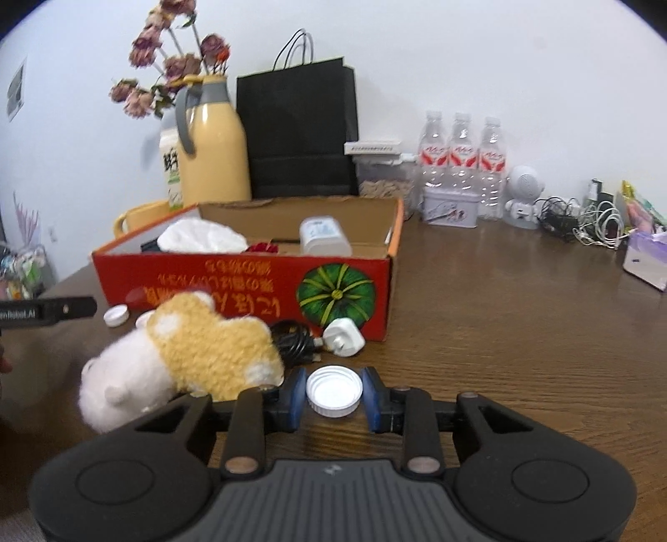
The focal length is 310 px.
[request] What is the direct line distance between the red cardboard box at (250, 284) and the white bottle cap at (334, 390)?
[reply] 14.1 cm.
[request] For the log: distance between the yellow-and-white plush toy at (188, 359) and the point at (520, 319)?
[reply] 27.8 cm.
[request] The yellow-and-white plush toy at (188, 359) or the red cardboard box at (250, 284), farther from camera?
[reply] The red cardboard box.
